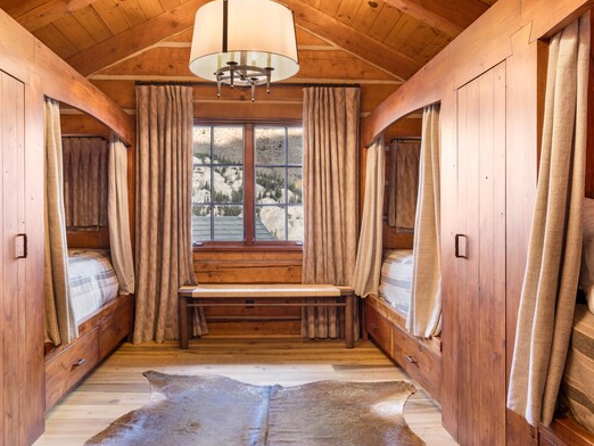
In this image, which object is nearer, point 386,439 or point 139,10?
point 386,439

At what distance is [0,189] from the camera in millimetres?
1999

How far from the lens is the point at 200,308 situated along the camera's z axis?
15.1ft

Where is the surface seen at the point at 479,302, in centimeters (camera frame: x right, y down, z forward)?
(82, 36, 222)

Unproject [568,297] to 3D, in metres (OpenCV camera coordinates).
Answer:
(0.86, 0.24, 1.57)

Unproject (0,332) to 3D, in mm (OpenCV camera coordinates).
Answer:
(-1251, 463, 1995)

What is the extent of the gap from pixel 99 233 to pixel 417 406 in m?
3.32

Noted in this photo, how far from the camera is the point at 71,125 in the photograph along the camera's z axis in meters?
4.54

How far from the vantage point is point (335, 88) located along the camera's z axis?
15.4ft

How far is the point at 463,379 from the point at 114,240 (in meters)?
3.06

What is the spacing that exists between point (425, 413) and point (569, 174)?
176cm

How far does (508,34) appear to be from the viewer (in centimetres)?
196

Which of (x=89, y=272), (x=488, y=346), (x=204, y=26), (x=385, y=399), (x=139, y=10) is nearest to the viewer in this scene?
(x=488, y=346)

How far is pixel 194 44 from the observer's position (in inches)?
103

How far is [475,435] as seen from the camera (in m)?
2.24

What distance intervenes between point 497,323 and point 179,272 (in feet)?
10.3

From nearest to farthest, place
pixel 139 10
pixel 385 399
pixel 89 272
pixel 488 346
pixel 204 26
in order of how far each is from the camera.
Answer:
pixel 488 346
pixel 204 26
pixel 385 399
pixel 89 272
pixel 139 10

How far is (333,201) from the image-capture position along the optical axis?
4635 mm

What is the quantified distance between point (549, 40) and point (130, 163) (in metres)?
3.74

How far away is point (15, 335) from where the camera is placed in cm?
213

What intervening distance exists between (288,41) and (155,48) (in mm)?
2557

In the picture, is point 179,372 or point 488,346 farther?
point 179,372

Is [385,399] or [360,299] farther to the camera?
[360,299]
